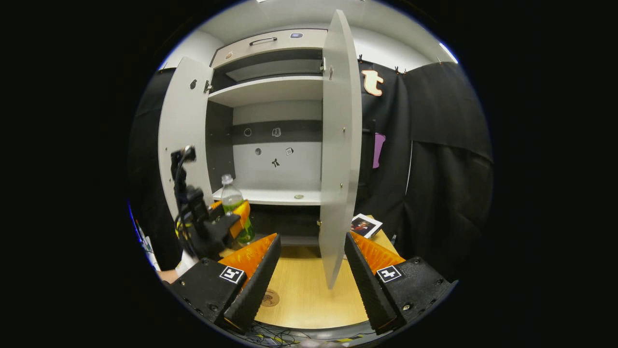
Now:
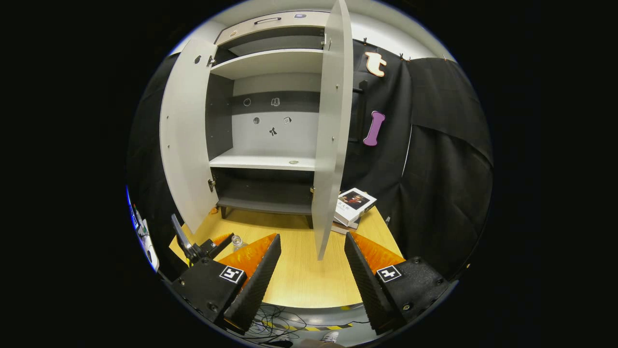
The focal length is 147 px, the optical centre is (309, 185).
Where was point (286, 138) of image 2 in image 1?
[289, 170]
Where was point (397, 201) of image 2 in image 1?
[402, 219]
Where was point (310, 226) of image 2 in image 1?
[318, 255]
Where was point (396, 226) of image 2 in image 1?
[401, 242]
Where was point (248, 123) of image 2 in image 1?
[250, 154]
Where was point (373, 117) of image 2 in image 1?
[375, 138]
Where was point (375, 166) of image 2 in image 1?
[378, 189]
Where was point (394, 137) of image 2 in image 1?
[395, 158]
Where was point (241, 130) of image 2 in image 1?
[243, 161]
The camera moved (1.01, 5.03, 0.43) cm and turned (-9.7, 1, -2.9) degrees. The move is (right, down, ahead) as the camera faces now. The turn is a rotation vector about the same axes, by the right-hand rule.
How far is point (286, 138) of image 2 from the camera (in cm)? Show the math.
Match in image 1: (289, 170)
Lens distortion: too large to triangulate
Depth ≈ 66.6 cm
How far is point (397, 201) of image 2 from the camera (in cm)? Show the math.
Match in image 1: (402, 219)
Lens distortion: too large to triangulate
Depth ≈ 117.5 cm
